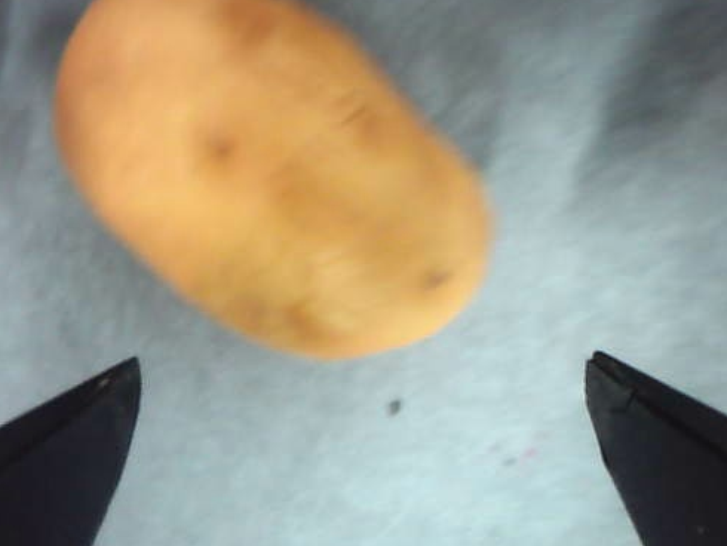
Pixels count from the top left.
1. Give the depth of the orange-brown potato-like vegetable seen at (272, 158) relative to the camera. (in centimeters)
12.1 centimeters
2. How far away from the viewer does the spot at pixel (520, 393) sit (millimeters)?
200 millimeters
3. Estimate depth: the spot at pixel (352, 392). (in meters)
0.196 meters
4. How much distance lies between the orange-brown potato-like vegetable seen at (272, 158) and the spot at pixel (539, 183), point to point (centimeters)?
8.5 centimeters
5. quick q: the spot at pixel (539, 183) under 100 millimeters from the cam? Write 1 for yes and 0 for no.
0
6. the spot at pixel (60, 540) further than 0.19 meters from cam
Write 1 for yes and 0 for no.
0
